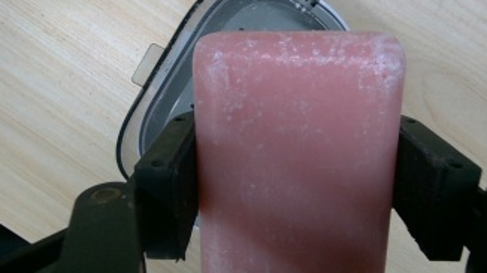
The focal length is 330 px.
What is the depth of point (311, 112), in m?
0.073
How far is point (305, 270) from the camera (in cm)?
8.1
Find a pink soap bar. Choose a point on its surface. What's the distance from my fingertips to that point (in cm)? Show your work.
Where the fingertips would meet: at (289, 133), depth ≈ 11.2 cm
Pink soap bar: at (298, 90), depth ≈ 7.2 cm
Ahead = object depth - fingertip depth = 7.2 - 11.2 = -4.0 cm
Right of the fingertips ≈ -0.1 cm
Down from the fingertips ≈ -1.2 cm
Straight-line distance = sqrt(ahead^2 + right^2 + down^2) = sqrt((-4.0)^2 + (-0.1)^2 + (-1.2)^2) = 4.2 cm
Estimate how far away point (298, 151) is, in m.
0.075
